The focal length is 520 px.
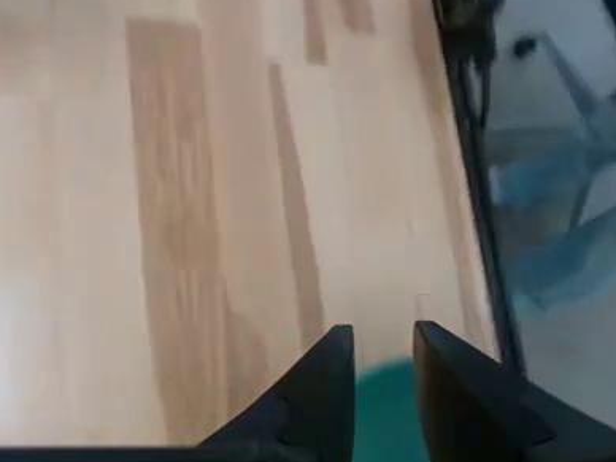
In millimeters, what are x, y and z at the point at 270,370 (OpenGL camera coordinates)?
(-23, -86, -314)

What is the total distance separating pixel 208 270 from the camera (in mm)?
319

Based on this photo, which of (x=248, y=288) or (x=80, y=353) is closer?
(x=80, y=353)

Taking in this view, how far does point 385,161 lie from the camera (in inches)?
14.72

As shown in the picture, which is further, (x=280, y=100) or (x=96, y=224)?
(x=280, y=100)

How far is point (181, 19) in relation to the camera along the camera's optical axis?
1.168 ft

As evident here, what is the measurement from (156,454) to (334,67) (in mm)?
373

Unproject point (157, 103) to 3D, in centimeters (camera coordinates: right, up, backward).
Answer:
(-9.5, 8.0, -33.7)

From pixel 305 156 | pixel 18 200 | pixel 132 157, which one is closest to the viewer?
pixel 18 200

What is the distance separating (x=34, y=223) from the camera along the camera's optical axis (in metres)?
0.30

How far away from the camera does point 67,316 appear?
0.955 ft

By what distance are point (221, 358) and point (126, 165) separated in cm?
13.0

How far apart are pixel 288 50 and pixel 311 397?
0.34 metres

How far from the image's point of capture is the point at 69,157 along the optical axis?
313 mm

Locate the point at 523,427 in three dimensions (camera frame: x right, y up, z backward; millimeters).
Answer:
(26, -24, -60)

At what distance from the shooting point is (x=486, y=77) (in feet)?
1.27

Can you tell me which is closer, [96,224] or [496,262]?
[96,224]

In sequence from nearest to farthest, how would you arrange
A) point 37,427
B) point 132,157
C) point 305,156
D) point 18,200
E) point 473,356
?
1. point 473,356
2. point 37,427
3. point 18,200
4. point 132,157
5. point 305,156

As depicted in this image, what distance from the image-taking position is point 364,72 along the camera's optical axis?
38.8 cm

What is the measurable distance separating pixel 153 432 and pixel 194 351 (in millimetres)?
50

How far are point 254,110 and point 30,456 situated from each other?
0.33 m

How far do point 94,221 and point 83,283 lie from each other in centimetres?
3.7

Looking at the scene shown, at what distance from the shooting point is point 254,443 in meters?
0.06
